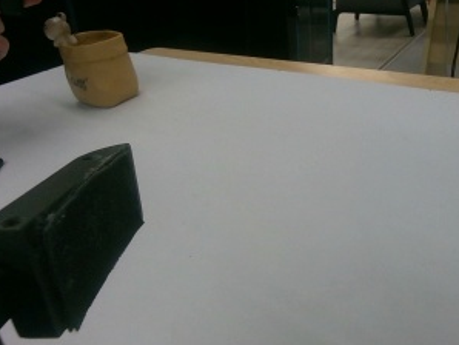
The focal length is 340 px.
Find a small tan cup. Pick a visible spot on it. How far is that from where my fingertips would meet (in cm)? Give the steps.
Where the fingertips would meet: pixel (307, 189), depth ~ 11.2 cm
Small tan cup: pixel (100, 76), depth ~ 39.2 cm
Forward = object depth - fingertip depth = 39.2 - 11.2 = 28.0 cm
Right of the fingertips ~ -22.1 cm
Down from the fingertips ~ -11.2 cm
Distance = sqrt(forward**2 + right**2 + down**2) = sqrt(28.0**2 + (-22.1)**2 + (-11.2)**2) = 37.4 cm
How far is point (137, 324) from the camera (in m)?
0.170
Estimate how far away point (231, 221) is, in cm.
22.7
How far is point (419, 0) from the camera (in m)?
3.127
